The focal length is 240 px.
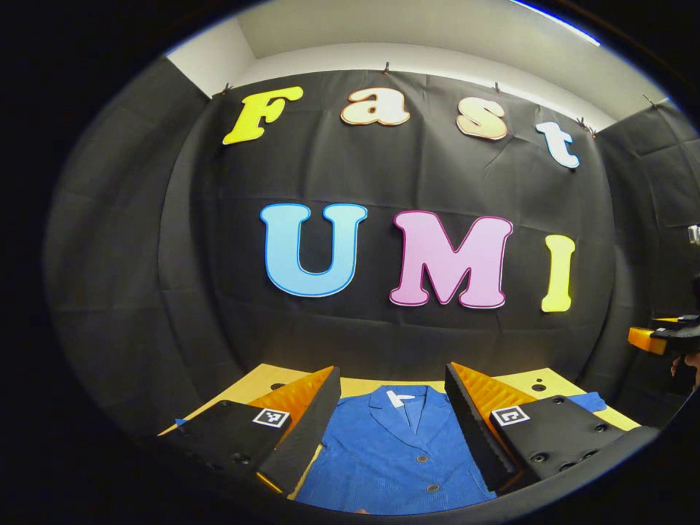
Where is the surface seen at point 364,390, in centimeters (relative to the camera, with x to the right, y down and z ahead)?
(2.8, 46.4, 64.4)

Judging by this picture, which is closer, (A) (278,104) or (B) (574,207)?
(B) (574,207)

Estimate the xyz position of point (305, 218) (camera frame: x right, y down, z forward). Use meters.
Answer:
(-0.139, -0.153, 0.699)

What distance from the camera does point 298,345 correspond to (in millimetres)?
740

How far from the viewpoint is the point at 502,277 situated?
23.92 inches

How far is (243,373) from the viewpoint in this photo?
2.787 feet

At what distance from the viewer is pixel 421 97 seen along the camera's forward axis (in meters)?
0.65

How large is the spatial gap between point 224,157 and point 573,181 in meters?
1.38

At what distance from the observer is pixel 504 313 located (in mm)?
607

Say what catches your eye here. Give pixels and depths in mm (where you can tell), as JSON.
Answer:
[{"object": "blue button-up garment", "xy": [391, 452]}, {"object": "wooden table", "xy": [267, 379], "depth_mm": 683}]

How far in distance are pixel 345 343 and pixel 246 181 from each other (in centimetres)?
70.9

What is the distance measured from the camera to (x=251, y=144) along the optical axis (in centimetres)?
72.7

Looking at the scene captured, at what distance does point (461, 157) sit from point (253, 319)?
0.95 meters

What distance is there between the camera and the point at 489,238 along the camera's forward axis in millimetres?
611

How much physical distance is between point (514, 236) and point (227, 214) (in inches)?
38.39

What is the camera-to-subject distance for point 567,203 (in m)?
0.56
